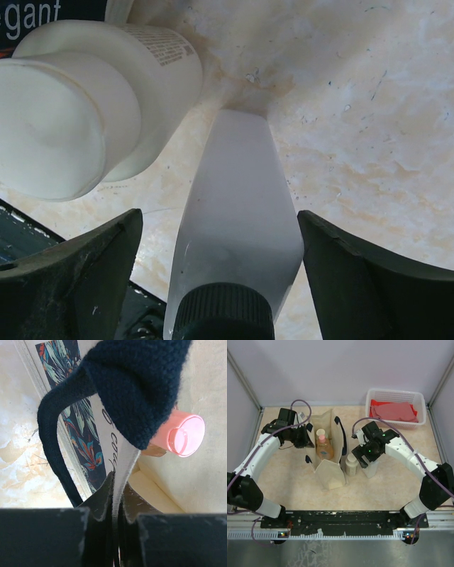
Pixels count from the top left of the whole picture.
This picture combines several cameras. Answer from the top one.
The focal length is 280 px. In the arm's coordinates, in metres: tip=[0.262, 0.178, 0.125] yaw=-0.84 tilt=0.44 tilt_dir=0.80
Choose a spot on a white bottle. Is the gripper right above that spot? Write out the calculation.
White bottle: at (238, 212)
Going straight down, the gripper lands at: (225, 143)
Offset right in the picture ≈ 0.008 m
Offset up in the picture ≈ 0.025 m (measured parallel to the ground, though from here the point appears below the landing spot)
Picture right, in the arm's axes = (cos(yaw), sin(yaw)) = (cos(-0.84), sin(-0.84)) = (0.667, -0.745)
Picture up, in the arm's axes = (-sin(yaw), cos(yaw)) = (0.745, 0.667)
Move = offset right · picture right + offset up · picture up = 0.008 · (0.667, -0.745) + 0.025 · (0.745, 0.667) = (0.024, 0.011) m
New position = tip + move = (0.262, 0.178) + (0.024, 0.011) = (0.286, 0.189) m
Length of the move = √(0.024² + 0.011²) = 0.026 m
Lined up (within 0.02 m)? 0.026 ≥ 0.02, so no
